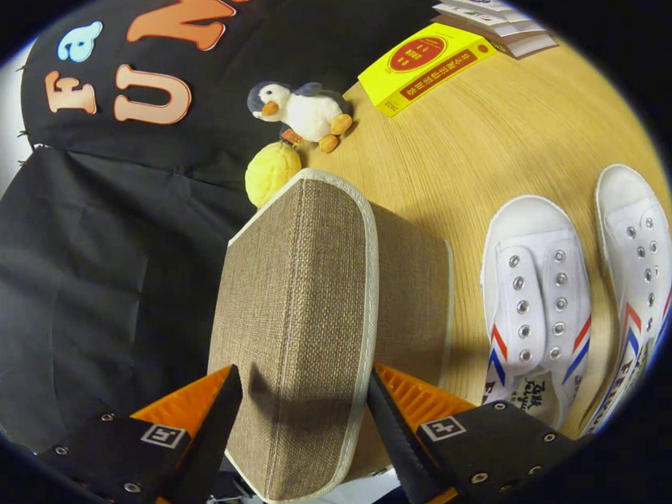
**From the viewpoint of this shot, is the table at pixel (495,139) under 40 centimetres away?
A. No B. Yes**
B

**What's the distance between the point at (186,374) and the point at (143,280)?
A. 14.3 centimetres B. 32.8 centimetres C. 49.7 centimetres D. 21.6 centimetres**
C

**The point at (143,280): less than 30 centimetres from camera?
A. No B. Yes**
A

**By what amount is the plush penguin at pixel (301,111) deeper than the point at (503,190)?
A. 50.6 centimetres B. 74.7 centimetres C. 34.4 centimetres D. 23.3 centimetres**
D

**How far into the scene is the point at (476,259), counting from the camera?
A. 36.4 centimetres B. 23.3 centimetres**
B

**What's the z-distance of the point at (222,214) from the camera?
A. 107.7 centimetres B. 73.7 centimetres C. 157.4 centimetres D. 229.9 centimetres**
A

